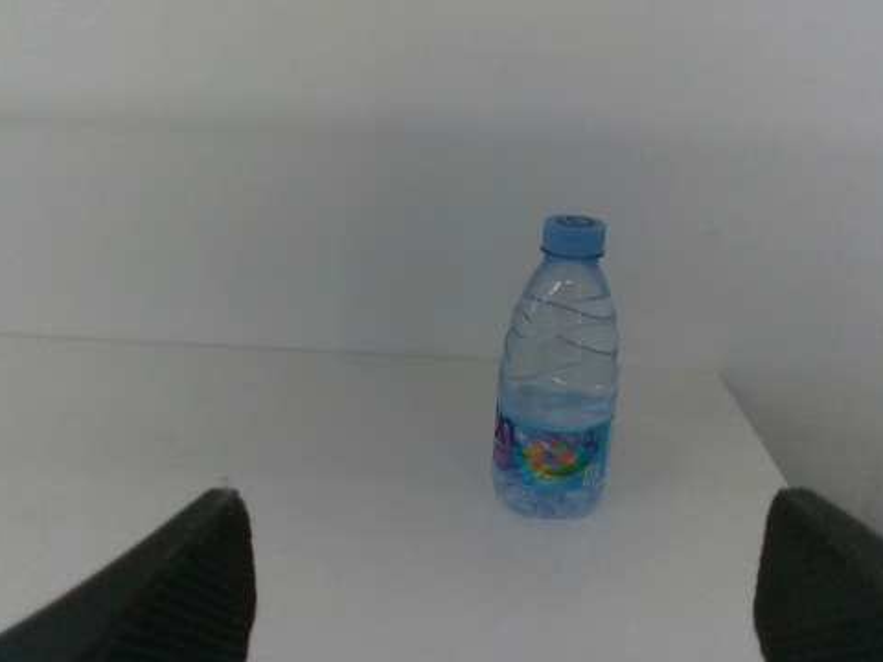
Which way is the bottle from the fingertips, left or right, and how far? right: 43mm
Could you estimate how far the bottle is from the camera? 435mm
